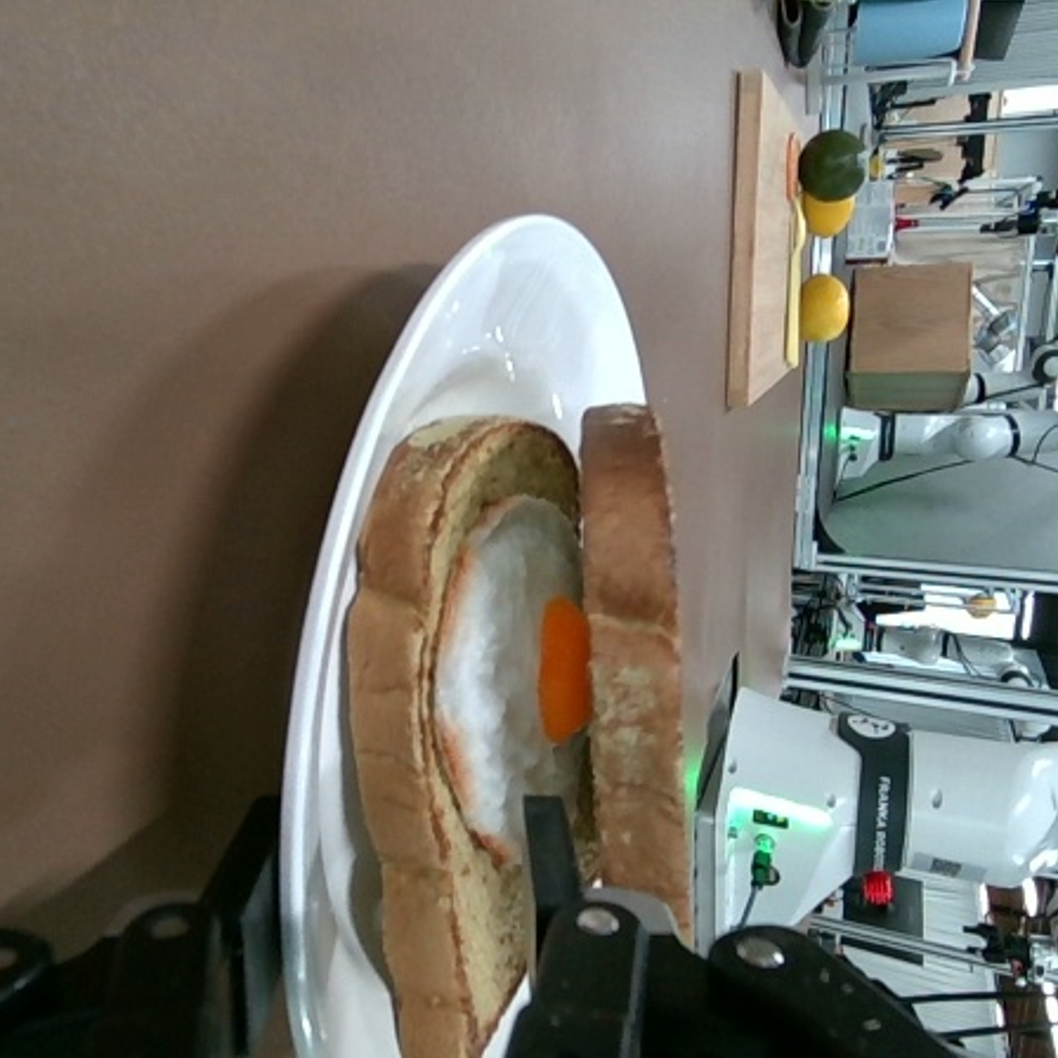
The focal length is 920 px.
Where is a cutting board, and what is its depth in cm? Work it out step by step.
Pixel: (768, 123)
Endpoints: (759, 396), (771, 80)
Apparent size = sqrt((771 - 759)^2 + (396 - 80)^2) = 316 px
Actual size ≈ 24.2 cm
Distance = focal length * actual size / apparent size = 920 * 24.2 / 316 = 70.5 cm
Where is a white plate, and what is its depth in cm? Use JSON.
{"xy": [520, 331], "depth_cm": 24.2}
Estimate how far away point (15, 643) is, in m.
0.125
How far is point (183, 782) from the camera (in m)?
0.159
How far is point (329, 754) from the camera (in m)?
0.196
